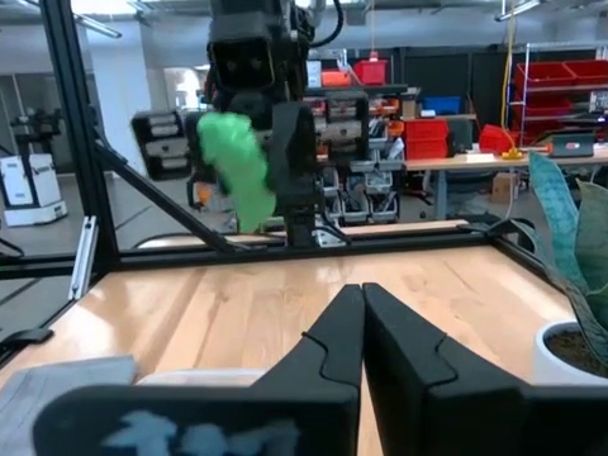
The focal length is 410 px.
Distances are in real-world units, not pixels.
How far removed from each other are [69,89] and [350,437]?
2.405 ft

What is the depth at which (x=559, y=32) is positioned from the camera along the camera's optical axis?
4.262 metres

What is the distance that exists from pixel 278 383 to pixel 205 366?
15.88 inches

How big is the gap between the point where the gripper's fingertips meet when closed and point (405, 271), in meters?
0.558

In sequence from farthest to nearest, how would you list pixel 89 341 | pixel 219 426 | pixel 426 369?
pixel 89 341 > pixel 426 369 > pixel 219 426

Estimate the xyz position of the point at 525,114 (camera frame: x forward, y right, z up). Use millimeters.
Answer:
(3511, 1938, 993)

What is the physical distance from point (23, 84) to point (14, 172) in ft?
3.702

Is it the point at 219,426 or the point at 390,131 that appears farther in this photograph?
the point at 390,131

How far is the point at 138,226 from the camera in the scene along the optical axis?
3.461 m

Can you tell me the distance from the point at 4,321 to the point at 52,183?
189.3 centimetres

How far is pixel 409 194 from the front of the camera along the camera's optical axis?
354.9cm

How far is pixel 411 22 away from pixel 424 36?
214 mm

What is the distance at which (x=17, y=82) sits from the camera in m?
4.213

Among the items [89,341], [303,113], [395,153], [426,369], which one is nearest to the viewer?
[426,369]

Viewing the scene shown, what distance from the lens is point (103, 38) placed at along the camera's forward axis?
4633 millimetres

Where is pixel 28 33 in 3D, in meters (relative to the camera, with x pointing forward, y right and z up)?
(4.293, -2.815, 1.988)

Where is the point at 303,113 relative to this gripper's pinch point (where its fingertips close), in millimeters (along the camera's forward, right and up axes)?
(183, -15, 100)

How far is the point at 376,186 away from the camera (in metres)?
2.232

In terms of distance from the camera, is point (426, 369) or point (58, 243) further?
point (58, 243)

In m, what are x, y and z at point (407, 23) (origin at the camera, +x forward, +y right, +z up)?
(4.359, 1.109, 2.194)

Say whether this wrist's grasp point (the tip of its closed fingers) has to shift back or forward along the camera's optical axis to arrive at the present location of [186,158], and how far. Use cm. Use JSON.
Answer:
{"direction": "forward", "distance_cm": 22.3}

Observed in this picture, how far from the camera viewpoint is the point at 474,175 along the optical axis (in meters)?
3.237

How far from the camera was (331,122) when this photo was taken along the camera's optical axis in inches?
12.87

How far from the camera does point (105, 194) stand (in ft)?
2.239

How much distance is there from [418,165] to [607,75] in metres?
2.572

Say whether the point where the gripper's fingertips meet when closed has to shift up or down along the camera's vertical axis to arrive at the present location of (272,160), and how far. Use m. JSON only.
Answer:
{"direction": "up", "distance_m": 0.061}

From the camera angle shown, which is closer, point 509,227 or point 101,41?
point 509,227
